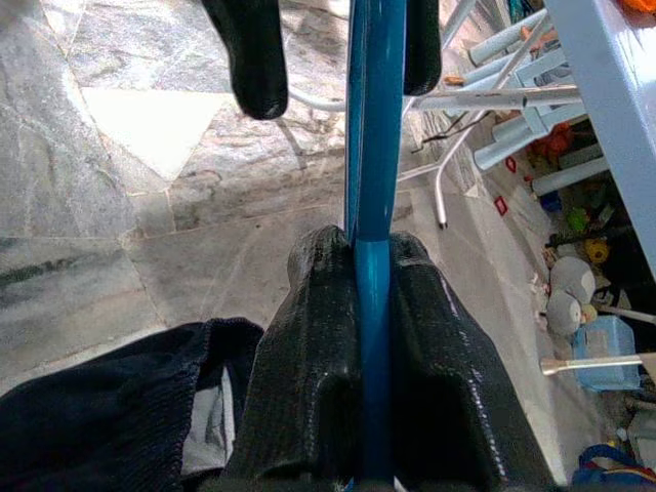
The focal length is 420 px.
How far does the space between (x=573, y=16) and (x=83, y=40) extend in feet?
2.90

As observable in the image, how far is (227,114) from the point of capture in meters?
1.02

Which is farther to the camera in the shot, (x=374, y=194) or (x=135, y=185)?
(x=135, y=185)

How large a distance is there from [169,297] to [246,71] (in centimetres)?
78.2

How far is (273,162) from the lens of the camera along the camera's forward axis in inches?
42.01

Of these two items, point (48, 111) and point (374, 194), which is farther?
point (48, 111)

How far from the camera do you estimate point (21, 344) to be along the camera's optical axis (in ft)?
2.23

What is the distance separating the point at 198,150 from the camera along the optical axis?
950mm

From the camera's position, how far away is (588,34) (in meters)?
0.46

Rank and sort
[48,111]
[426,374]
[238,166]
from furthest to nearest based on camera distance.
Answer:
[238,166], [48,111], [426,374]

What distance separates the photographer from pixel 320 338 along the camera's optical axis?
61mm

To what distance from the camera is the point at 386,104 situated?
68 millimetres

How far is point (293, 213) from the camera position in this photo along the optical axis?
42.04 inches

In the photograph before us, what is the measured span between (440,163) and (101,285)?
0.96 meters

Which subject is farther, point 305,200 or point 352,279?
point 305,200

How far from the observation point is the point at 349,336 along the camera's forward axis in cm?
6.2

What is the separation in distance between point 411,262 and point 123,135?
92.2 cm

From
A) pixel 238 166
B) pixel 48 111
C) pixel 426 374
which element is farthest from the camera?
pixel 238 166

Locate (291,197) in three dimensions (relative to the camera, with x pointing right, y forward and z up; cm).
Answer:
(-9.1, 107.8, 11.4)

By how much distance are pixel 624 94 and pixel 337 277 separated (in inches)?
20.97

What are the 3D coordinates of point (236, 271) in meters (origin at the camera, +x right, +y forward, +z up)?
(-0.203, 0.936, -0.066)

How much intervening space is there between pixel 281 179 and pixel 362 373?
1028mm

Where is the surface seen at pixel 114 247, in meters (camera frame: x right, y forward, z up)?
(-0.405, 0.796, -0.011)
